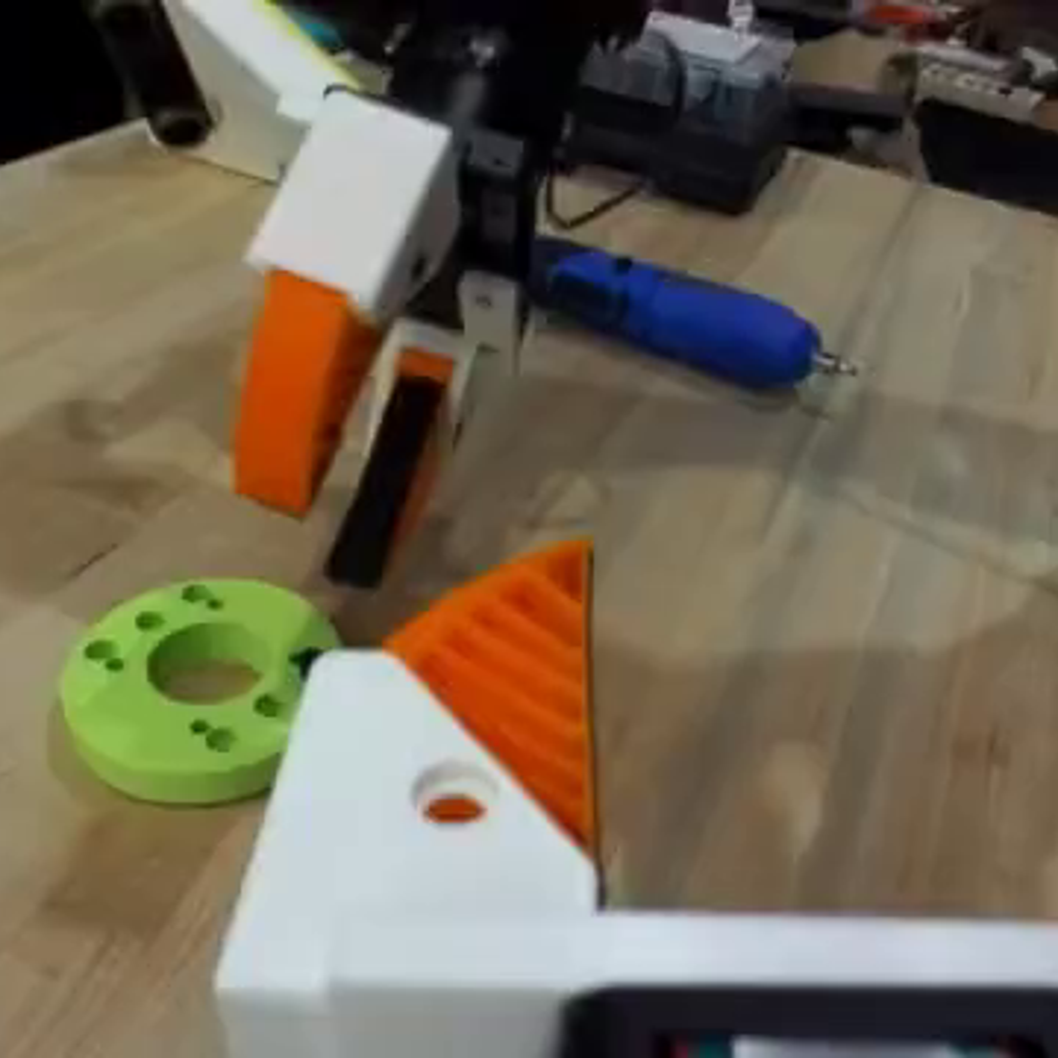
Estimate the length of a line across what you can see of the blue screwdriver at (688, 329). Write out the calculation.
Actual size ≈ 4.6 cm
Endpoints: (678, 362), (705, 281)
Apparent size = sqrt((705 - 678)^2 + (362 - 281)^2) = 85 px
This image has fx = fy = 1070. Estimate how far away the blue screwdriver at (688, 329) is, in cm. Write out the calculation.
Depth = focal length * actual size / apparent size = 1070 * 4.6 / 85 = 57.9 cm
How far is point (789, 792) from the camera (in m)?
0.37
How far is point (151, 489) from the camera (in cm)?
45.1
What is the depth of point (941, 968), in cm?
12.0
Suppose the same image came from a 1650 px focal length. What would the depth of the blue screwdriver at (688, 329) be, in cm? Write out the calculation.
Depth = focal length * actual size / apparent size = 1650 * 4.6 / 85 = 89.3 cm
